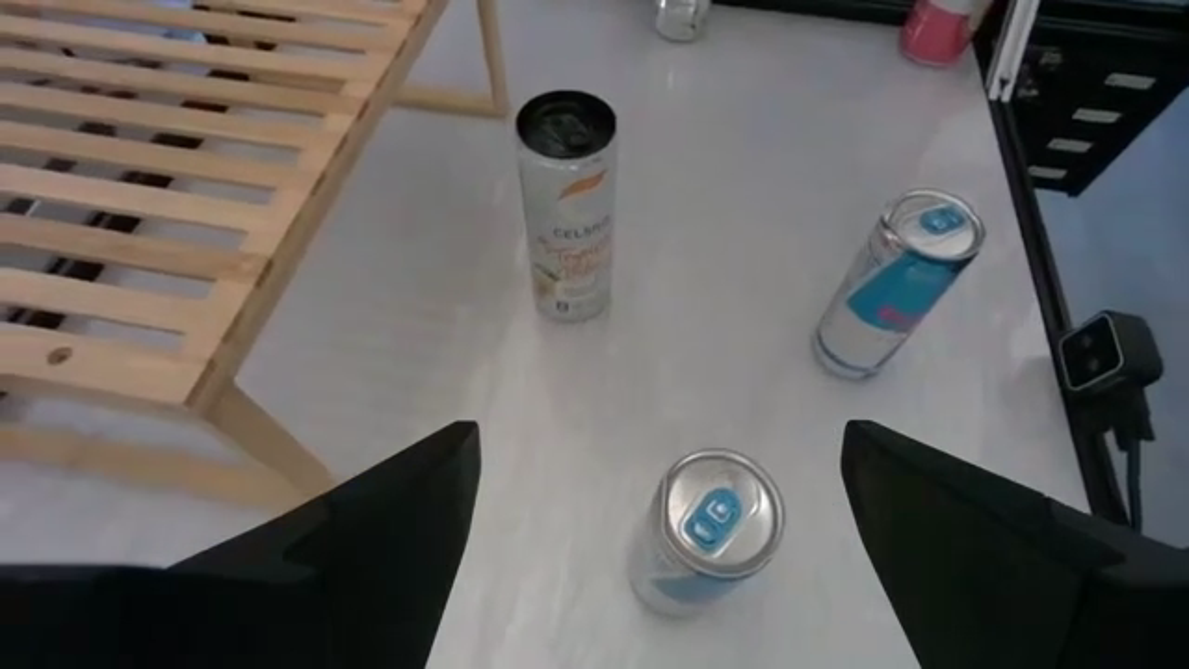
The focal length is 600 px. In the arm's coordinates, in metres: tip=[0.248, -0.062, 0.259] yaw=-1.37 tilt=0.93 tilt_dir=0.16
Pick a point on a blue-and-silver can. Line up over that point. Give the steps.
Blue-and-silver can: at (708, 537)
Spot straight below the gripper: (593, 637)
Error right in the image ≈ 0.038 m
Error up in the image ≈ 0.019 m
Image right, in the arm's axes = (cos(yaw), sin(yaw)) = (cos(-1.37), sin(-1.37)) = (0.199, -0.980)
Image up, in the arm's axes = (-sin(yaw), cos(yaw)) = (0.980, 0.199)
Move = error right * image right + error up * image up = 0.038 * (0.199, -0.980) + 0.019 * (0.980, 0.199) = (0.026, -0.033) m
Goal = tip + move = (0.248, -0.062) + (0.026, -0.033) = (0.274, -0.095) m
Length of the move = sqrt(0.026^2 + (-0.033)^2) = 0.042 m
Lined up to begin with (within 0.02 m)? 0.042 >= 0.02, so no
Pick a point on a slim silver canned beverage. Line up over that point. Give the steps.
Slim silver canned beverage: at (922, 248)
Spot straight below the gripper: (593, 637)
Error right in the image ≈ 0.164 m
Error up in the image ≈ 0.168 m
Image right, in the arm's axes = (cos(yaw), sin(yaw)) = (cos(-1.37), sin(-1.37)) = (0.199, -0.980)
Image up, in the arm's axes = (-sin(yaw), cos(yaw)) = (0.980, 0.199)
Move = error right * image right + error up * image up = 0.164 * (0.199, -0.980) + 0.168 * (0.980, 0.199) = (0.197, -0.127) m
Goal = tip + move = (0.248, -0.062) + (0.197, -0.127) = (0.445, -0.189) m
Length of the move = sqrt(0.197^2 + (-0.127)^2) = 0.234 m
Lined up to begin with (within 0.02 m)? 0.234 >= 0.02, so no
